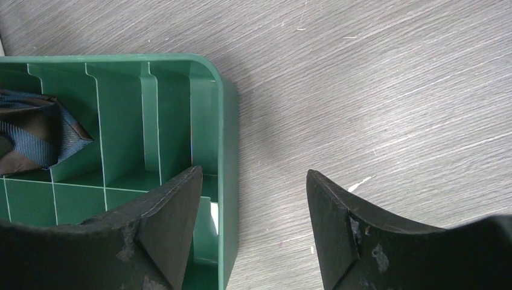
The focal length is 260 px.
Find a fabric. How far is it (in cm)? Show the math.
Location: (47, 136)
Edge pixels: (46, 95), (46, 168)
Size in pixels = 168 − 95 = 73 px
True size ≈ 6.5 cm
Distance from the camera = focal length × true size / size in pixels = 260 × 6.5 / 73 = 23.2 cm
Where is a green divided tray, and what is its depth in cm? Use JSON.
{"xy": [127, 104], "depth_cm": 27.3}
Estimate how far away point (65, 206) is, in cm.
25.9
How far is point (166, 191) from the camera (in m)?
0.106
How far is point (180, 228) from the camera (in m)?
0.112
